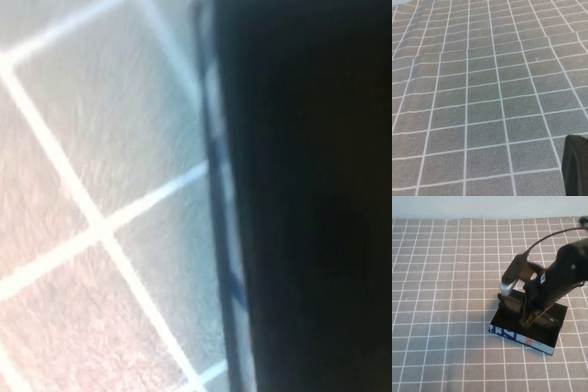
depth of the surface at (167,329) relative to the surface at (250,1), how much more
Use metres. 0.03 m
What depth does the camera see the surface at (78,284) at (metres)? 0.20 m
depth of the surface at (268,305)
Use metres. 0.17 m
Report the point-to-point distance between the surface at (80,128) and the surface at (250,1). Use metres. 0.06 m
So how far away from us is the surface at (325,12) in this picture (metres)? 0.17 m
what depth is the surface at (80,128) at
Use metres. 0.19 m
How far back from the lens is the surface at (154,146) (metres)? 0.19 m
